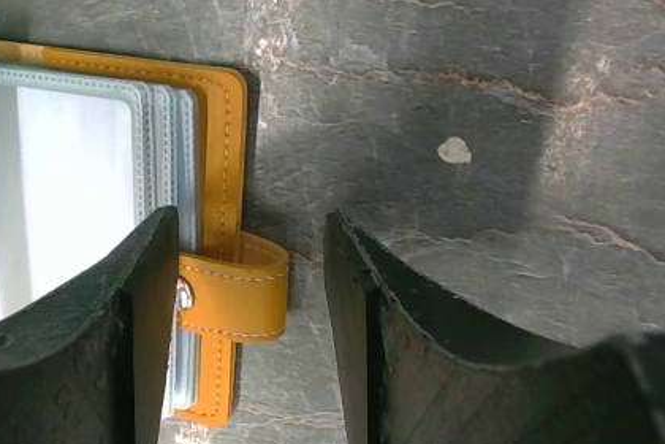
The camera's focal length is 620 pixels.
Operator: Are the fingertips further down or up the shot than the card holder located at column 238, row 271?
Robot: In the shot, the fingertips appear further up.
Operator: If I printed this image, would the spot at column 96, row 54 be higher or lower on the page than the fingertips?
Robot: The spot at column 96, row 54 is higher in the image.
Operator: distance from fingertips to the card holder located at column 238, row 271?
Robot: Looks like 1.2 centimetres.
